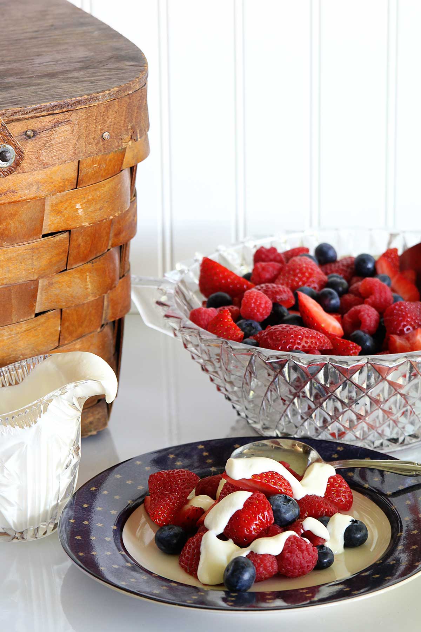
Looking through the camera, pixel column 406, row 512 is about 0.579 m away.
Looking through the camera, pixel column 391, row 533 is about 0.569 m away.
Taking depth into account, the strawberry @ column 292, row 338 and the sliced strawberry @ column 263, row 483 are 0.110 m apart.
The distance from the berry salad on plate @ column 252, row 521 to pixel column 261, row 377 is 0.123 m.
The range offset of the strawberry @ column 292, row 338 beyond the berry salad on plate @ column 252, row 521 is 0.103 m.
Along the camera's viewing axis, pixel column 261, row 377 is 0.645 m out.
